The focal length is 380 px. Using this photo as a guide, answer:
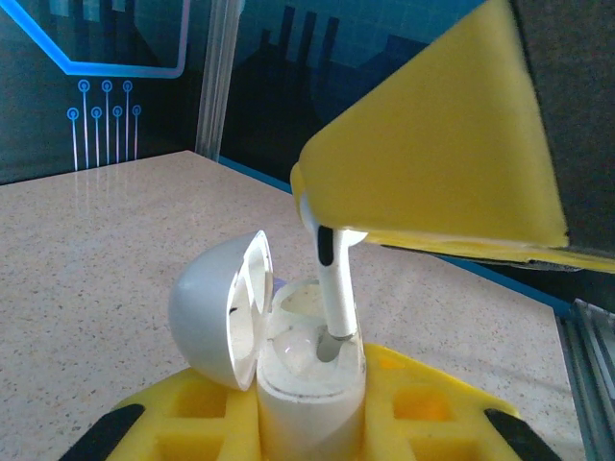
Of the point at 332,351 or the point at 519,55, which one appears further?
the point at 332,351

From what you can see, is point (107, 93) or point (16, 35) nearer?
point (16, 35)

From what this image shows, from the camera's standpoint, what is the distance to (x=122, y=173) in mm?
598

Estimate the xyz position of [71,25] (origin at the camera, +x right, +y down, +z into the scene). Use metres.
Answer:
(-0.310, -0.269, 0.487)

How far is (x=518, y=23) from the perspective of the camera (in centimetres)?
4.8

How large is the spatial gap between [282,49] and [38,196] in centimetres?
45.9

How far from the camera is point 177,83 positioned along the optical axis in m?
0.68

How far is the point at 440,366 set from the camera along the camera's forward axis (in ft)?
1.24

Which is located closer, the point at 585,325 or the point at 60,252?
the point at 60,252

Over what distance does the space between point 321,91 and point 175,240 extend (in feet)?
1.25

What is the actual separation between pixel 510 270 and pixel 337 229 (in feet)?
2.10

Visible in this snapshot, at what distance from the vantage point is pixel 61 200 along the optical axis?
48.5 centimetres

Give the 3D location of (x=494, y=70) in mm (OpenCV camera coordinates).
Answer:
(25, -21, 49)

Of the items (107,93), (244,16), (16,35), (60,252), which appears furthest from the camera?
(244,16)

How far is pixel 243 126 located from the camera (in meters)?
0.76

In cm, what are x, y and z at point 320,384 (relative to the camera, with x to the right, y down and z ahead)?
(0.2, 2.6, 6.3)

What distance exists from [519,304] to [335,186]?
561 mm

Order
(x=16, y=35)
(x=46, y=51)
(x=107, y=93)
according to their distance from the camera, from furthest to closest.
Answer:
(x=107, y=93), (x=46, y=51), (x=16, y=35)

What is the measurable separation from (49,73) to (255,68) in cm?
34.4

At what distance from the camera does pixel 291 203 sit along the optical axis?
65.4 centimetres

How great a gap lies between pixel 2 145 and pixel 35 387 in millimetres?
359

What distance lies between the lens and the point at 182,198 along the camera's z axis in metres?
0.57

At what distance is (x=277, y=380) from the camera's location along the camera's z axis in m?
0.06
